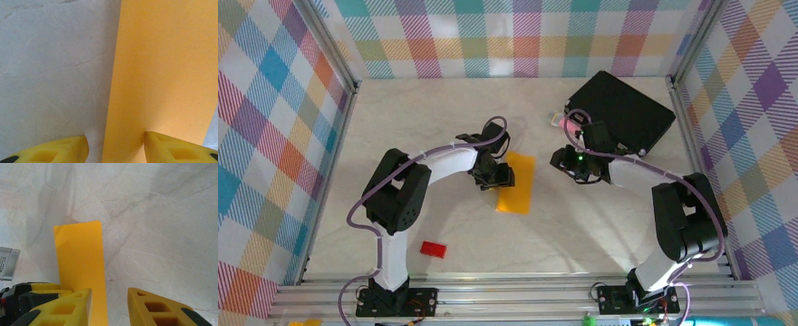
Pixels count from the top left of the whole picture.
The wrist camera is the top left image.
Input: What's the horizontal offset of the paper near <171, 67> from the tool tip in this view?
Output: Probably 3.4 cm right.
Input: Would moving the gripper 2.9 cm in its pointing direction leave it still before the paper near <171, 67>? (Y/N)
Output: N.
